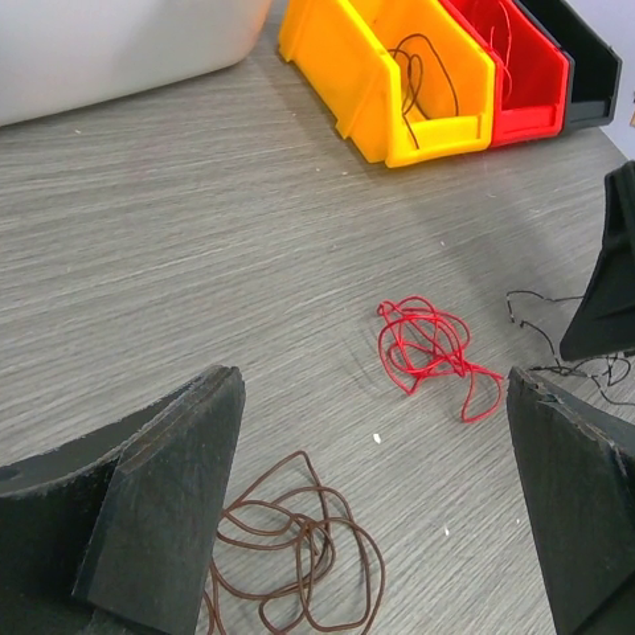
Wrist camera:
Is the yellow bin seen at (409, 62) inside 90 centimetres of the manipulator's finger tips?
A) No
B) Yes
B)
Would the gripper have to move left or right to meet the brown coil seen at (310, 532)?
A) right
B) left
B)
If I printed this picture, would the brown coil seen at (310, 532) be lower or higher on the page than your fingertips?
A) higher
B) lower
B)
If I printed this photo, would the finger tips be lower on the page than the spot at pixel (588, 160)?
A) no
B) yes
B)
